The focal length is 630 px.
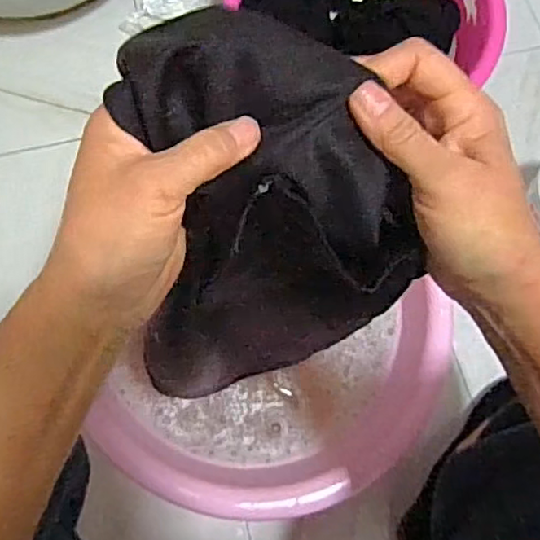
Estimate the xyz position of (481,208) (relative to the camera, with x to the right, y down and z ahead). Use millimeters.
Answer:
(89, -30, 282)

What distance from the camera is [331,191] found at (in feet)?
0.986

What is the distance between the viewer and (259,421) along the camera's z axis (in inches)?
28.74

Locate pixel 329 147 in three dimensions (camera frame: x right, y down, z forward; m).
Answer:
(0.027, -0.059, 0.293)

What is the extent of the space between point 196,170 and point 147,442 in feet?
1.606

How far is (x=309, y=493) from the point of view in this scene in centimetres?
68.0

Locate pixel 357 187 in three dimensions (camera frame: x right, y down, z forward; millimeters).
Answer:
(40, -41, 302)

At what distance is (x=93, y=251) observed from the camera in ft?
0.828

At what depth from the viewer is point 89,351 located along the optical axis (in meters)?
0.278

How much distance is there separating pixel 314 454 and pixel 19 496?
0.471m

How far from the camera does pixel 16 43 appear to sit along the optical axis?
0.875 m

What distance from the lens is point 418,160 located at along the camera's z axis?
0.284 metres

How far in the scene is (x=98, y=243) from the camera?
0.252m

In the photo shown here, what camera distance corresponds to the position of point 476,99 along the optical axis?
0.959 feet
